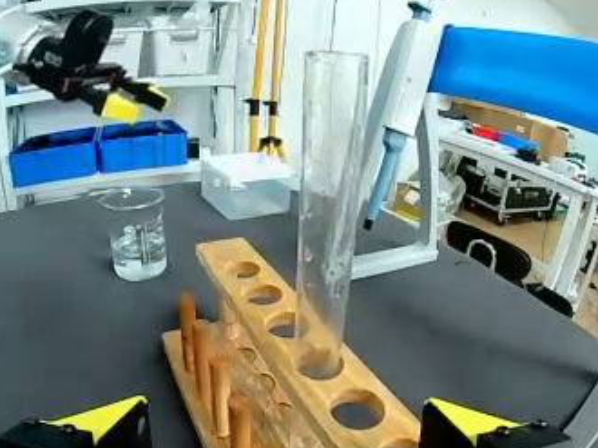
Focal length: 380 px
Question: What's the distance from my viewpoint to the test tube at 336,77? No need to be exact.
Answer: Around 10 centimeters

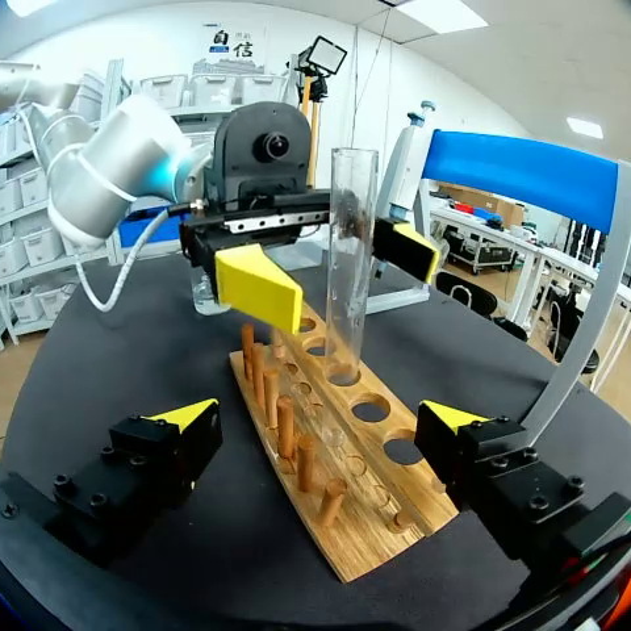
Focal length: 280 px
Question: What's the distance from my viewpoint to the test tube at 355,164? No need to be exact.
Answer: Around 10 centimeters

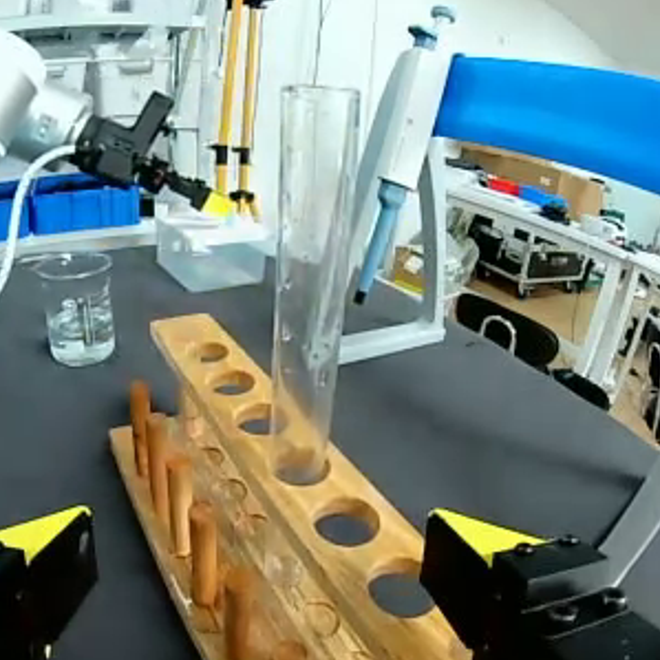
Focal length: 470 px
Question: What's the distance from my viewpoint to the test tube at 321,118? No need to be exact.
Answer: Around 10 centimeters

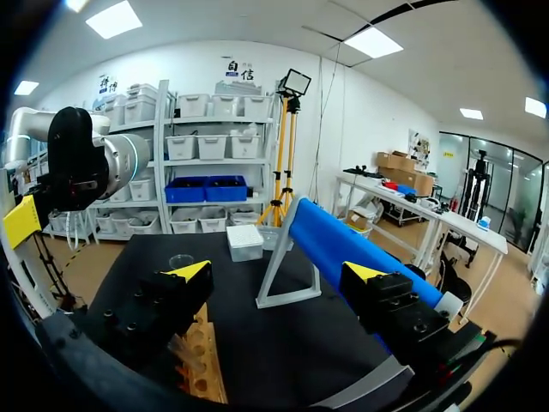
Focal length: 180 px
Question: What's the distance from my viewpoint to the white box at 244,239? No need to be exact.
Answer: Around 55 centimeters

